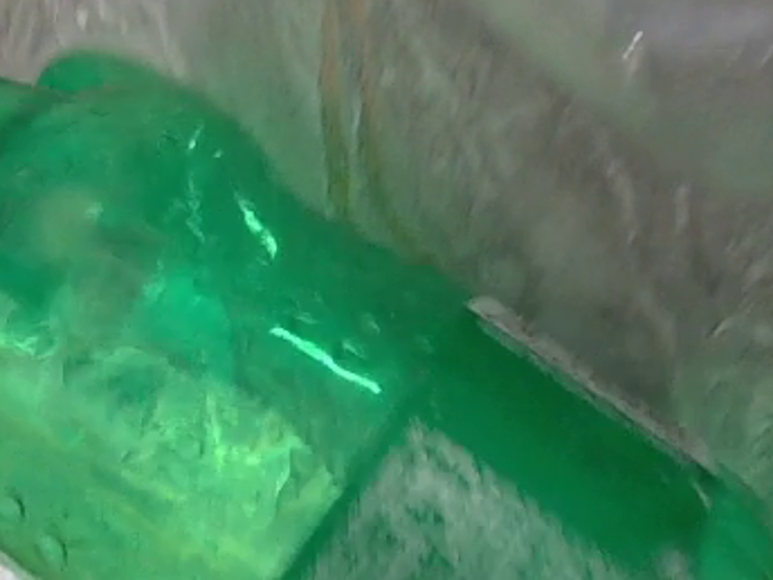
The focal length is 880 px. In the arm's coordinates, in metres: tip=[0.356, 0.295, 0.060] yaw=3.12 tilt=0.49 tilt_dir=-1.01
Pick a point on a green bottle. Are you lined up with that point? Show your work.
Green bottle: at (322, 509)
Spot straight below the gripper: (421, 544)
Error right in the image ≈ -0.005 m
Error up in the image ≈ 0.009 m
Image right, in the arm's axes = (cos(yaw), sin(yaw)) = (cos(3.12), sin(3.12)) = (-1.000, 0.022)
Image up, in the arm's axes = (-sin(yaw), cos(yaw)) = (-0.022, -1.000)
Move = error right × image right + error up × image up = -0.005 × (-1.000, 0.022) + 0.009 × (-0.022, -1.000) = (0.005, -0.009) m
New position = tip + move = (0.356, 0.295) + (0.005, -0.009) = (0.361, 0.286) m
Distance to move = √(0.005² + (-0.009)²) = 0.010 m
Lined up (within 0.02 m)? 0.010 < 0.02, so yes
